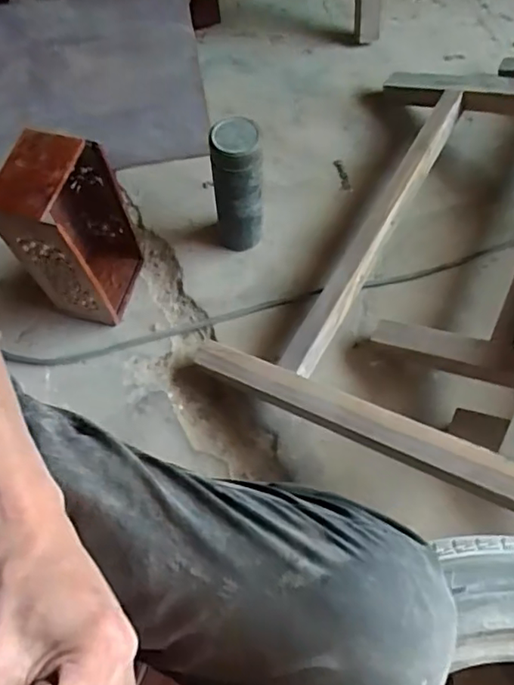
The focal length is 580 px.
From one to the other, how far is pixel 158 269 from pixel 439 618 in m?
0.70

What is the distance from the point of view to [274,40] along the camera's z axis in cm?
113.1

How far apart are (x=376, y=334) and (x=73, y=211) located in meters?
0.46

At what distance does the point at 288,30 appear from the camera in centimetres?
111.4

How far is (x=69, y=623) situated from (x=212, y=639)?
80 millimetres

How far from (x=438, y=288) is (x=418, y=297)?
1.47 inches

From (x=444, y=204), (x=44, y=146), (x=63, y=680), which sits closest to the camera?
(x=63, y=680)

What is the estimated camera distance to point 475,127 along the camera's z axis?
3.482 feet

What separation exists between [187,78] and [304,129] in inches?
8.57

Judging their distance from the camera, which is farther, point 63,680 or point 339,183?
point 339,183

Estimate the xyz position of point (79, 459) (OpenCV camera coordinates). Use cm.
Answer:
(-11.9, 7.8, 39.5)

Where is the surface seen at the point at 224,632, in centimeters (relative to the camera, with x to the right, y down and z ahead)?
(-1.7, 15.4, 31.5)

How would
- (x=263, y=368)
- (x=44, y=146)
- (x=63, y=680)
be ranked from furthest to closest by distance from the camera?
(x=263, y=368), (x=44, y=146), (x=63, y=680)

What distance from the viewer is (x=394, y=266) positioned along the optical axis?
88.7 cm

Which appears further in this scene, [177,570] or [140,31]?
[140,31]

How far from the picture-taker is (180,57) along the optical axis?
0.97m

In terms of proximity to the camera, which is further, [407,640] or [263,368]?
[263,368]

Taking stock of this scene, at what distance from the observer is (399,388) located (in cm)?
81.8

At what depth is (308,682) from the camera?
0.29 meters

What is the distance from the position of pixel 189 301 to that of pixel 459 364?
0.40m

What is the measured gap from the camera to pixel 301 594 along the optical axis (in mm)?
304

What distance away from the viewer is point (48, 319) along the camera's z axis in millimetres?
866

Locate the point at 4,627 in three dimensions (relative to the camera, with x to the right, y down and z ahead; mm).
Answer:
(-118, 133, 279)
